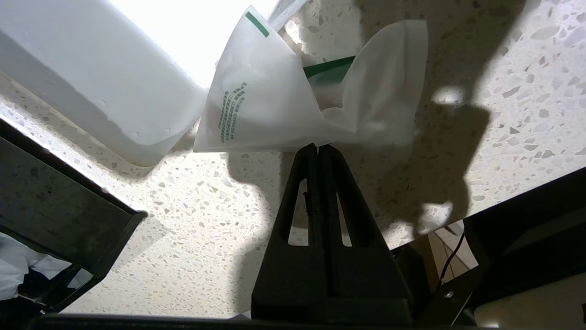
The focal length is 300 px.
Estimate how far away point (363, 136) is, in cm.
13.1
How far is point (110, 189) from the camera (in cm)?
18.4
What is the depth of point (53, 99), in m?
0.15
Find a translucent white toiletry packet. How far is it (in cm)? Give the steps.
Location: (263, 113)
Edges: (213, 78), (420, 95)
Apparent size = sqrt((420 - 213)^2 + (95 - 78)^2) = 208 px
True size ≈ 8.5 cm
Depth = focal length * true size / apparent size = 300 * 8.5 / 208 = 12.3 cm
